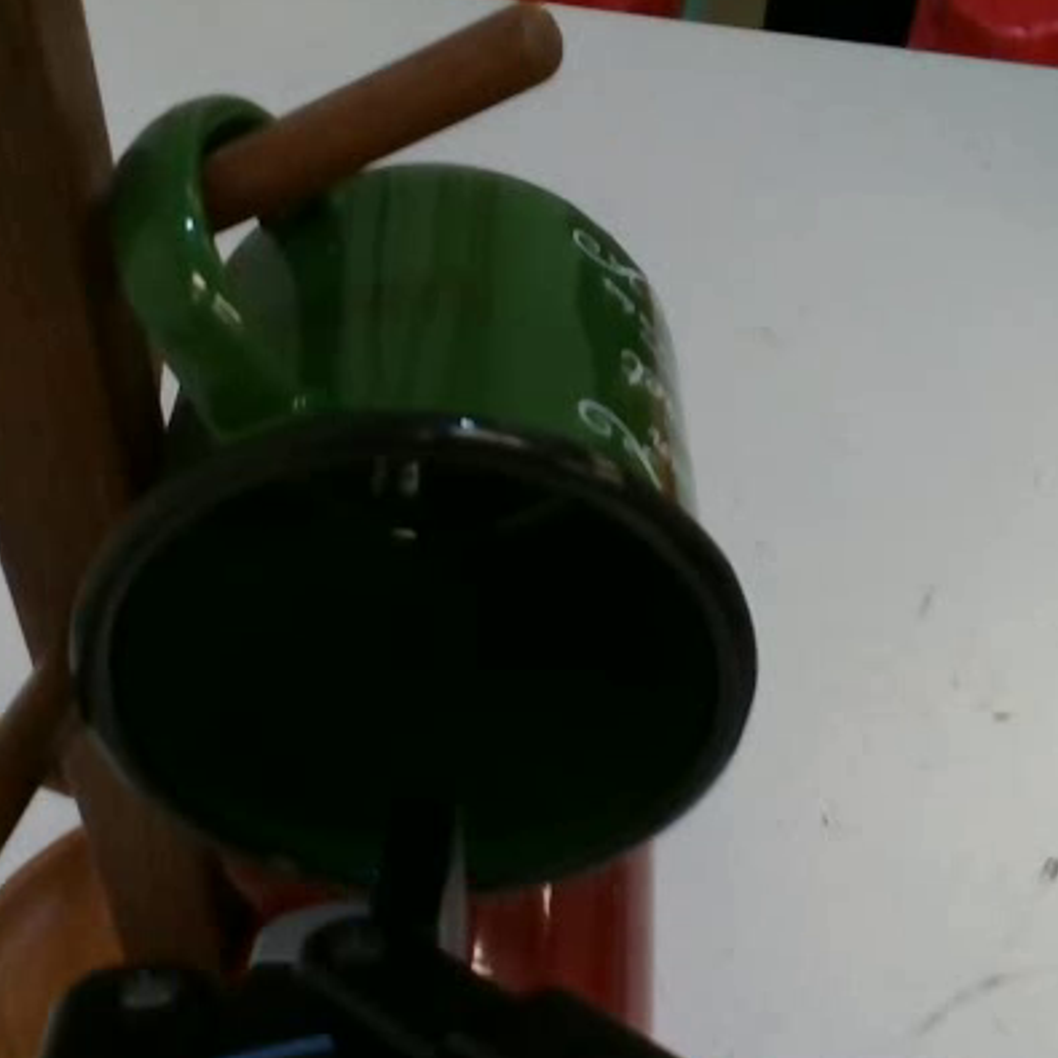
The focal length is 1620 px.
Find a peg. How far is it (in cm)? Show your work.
Location: (373, 116)
Endpoints: (207, 201), (558, 27)
Size in pixels = √((558 - 207)² + (201 - 27)²) = 392 px
Real size ≈ 4.6 cm
Depth = focal length × real size / size in pixels = 1620 × 4.6 / 392 = 19.0 cm
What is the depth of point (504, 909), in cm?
30.1
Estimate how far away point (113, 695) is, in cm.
21.6
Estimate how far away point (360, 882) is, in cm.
23.5
